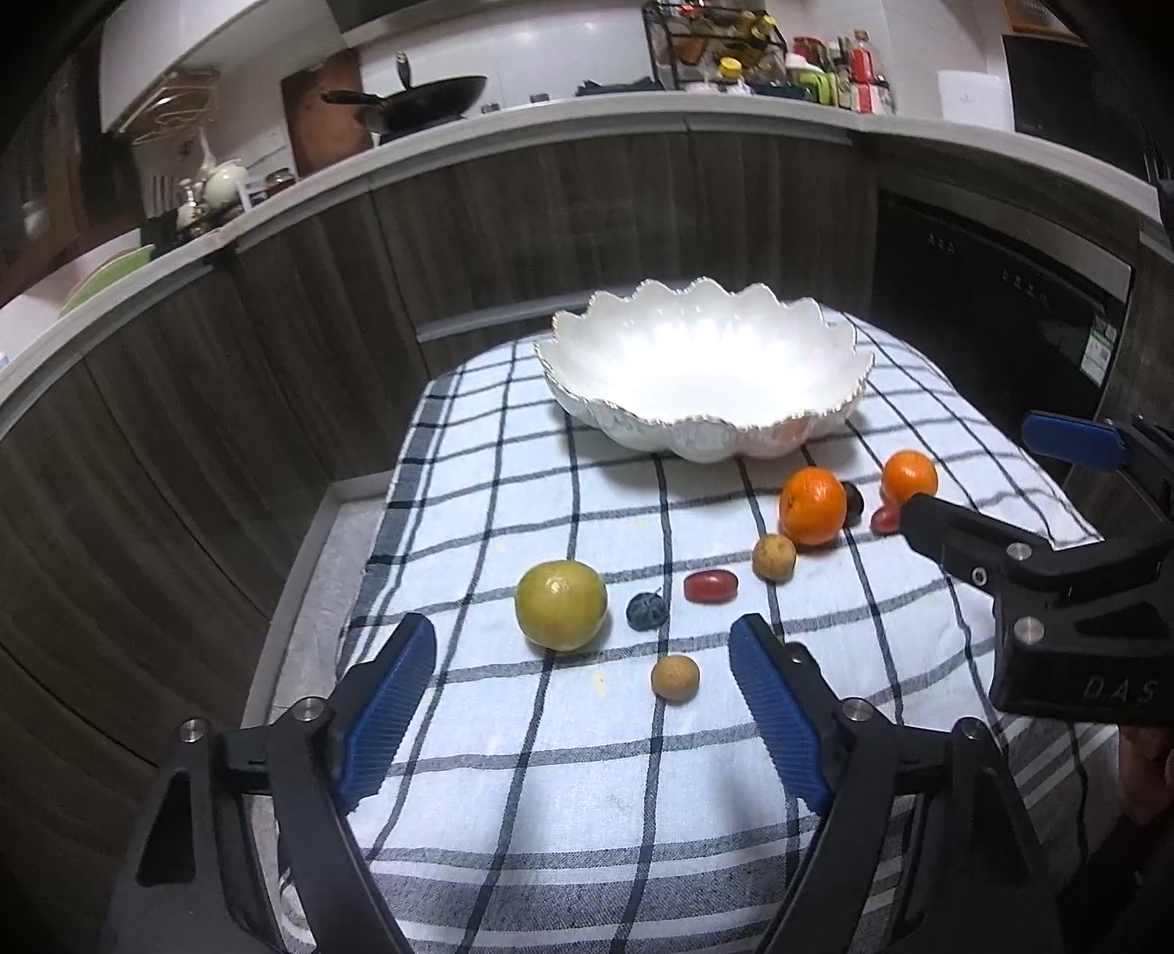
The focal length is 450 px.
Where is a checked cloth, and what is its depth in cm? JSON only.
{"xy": [548, 809], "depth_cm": 16.4}
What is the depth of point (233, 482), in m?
0.688
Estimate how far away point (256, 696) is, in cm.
64.7
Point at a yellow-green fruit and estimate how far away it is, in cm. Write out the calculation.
Position in the image: (560, 597)
Opposite edges: (514, 605), (606, 605)
Size in the image = 606 - 514 = 92 px
Physical size ≈ 4.4 cm
Distance = focal length × physical size / size in the image = 450 × 4.4 / 92 = 21.5 cm
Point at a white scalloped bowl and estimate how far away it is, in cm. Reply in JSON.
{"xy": [703, 372], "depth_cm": 41.3}
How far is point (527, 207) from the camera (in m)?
0.673
